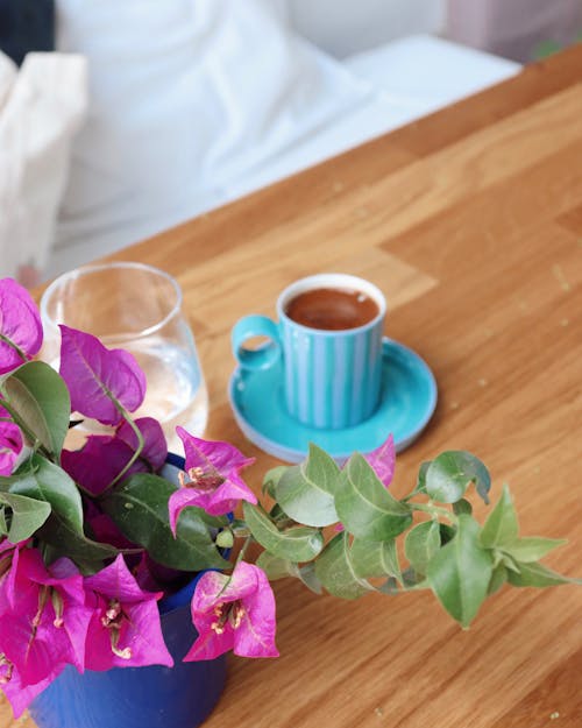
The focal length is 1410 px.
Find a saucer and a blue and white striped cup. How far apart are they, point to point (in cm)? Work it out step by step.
Saucer: at (342, 443), depth ≈ 80.5 cm
Blue and white striped cup: at (319, 357), depth ≈ 78.7 cm
Offset across the image ≈ 5.1 cm
Depth offset = 80.5 − 78.7 = 1.8 cm
Total distance = √(offset across the image² + depth offset²) = √(5.1² + 1.8²) = 5.4 cm
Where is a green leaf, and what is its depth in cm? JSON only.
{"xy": [155, 524], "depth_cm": 58.8}
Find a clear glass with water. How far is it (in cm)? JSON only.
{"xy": [139, 332], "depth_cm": 82.8}
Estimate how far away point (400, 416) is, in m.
0.818
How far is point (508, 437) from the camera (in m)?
0.802
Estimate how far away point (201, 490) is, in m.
0.569
